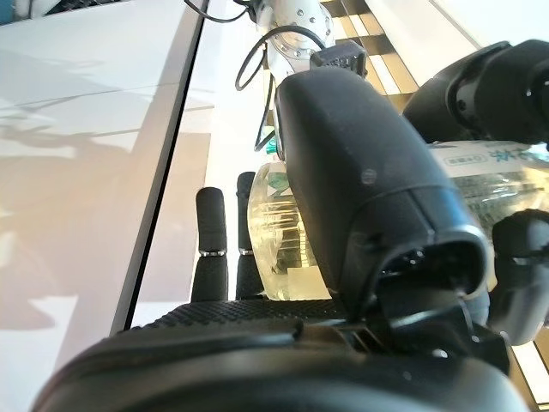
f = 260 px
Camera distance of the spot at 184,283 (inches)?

8.4

